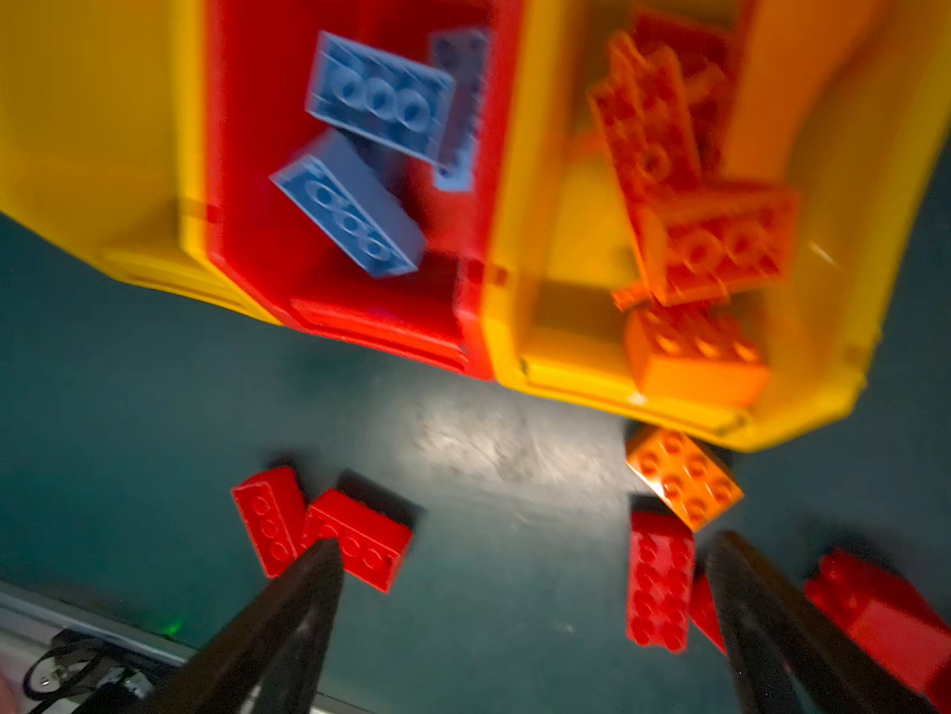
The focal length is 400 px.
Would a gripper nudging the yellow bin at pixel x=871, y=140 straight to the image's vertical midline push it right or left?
left

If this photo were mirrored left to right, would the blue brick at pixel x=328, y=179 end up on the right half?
yes

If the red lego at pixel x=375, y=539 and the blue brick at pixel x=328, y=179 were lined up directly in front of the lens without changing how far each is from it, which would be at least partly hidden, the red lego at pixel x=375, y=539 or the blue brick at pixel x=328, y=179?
the red lego

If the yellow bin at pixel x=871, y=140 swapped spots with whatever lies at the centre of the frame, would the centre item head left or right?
right

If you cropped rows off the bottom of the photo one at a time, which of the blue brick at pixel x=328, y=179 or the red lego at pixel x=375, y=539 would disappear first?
the red lego

